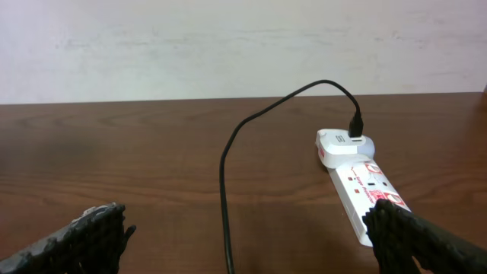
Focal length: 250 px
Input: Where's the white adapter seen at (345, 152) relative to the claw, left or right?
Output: Right.
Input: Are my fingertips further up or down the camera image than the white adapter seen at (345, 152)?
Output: Down.
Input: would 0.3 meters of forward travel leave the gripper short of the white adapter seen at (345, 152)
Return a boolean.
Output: False
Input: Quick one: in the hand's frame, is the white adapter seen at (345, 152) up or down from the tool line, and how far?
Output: 0.084 meters down.
